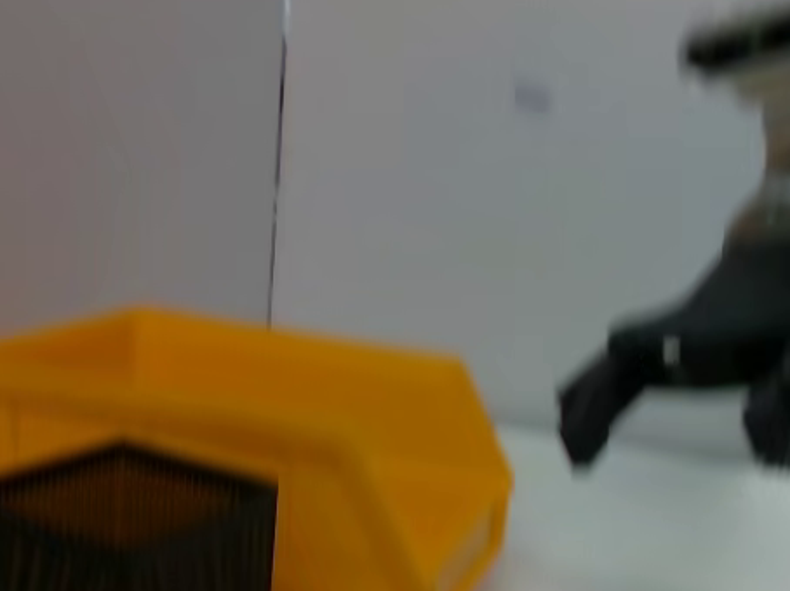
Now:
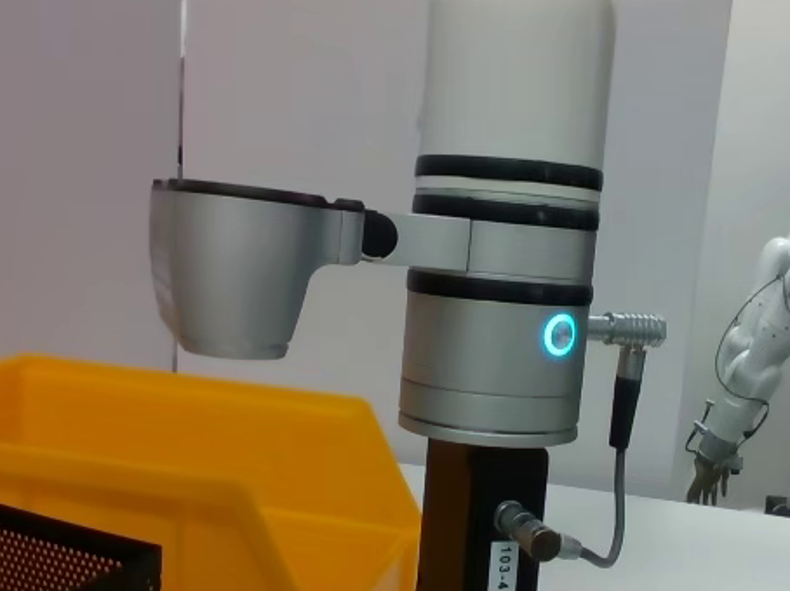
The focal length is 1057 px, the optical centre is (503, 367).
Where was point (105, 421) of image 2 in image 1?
[213, 368]
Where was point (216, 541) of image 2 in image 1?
[323, 481]
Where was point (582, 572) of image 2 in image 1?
[662, 534]
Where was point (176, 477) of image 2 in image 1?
[288, 419]
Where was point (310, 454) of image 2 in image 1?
[406, 406]
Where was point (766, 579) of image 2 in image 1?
out of view
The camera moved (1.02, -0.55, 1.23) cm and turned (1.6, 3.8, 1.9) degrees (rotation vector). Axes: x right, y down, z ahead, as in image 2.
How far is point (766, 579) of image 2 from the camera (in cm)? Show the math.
Match in image 1: out of view, so can't triangulate
Estimated depth ≈ 64.6 cm
